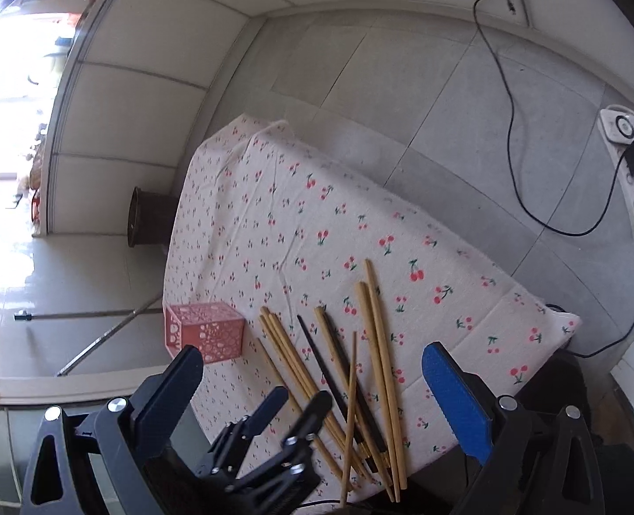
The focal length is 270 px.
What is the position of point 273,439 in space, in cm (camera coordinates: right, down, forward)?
(-6.4, 26.9, 33.2)

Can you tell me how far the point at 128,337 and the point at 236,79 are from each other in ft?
3.786

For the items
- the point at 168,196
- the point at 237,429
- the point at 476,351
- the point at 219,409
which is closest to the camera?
the point at 476,351

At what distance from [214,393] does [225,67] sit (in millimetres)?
1258

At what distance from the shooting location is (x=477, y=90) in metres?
0.376

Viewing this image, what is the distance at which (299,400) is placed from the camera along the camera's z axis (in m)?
0.297

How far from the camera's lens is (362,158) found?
561mm

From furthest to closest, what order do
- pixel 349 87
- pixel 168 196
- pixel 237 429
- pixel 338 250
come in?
pixel 168 196, pixel 349 87, pixel 338 250, pixel 237 429

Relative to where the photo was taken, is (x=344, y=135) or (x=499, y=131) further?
(x=344, y=135)

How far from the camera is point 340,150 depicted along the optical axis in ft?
1.978

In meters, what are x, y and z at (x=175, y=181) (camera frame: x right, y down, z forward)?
(-0.697, -0.388, 1.173)

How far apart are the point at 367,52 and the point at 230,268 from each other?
0.625 metres

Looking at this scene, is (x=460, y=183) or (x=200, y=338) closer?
(x=200, y=338)

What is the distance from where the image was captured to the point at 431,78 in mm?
439

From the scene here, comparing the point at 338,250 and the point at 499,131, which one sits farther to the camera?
the point at 499,131

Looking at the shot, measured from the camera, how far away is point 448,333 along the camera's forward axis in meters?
0.188

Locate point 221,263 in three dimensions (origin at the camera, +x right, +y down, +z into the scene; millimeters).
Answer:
(-157, 9, 426)

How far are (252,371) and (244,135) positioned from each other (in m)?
0.421

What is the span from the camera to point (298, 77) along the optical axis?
2.337ft

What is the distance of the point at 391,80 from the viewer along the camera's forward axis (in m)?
0.502

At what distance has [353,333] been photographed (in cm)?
25.1

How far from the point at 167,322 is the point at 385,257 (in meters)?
0.325

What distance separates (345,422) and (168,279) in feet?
1.879
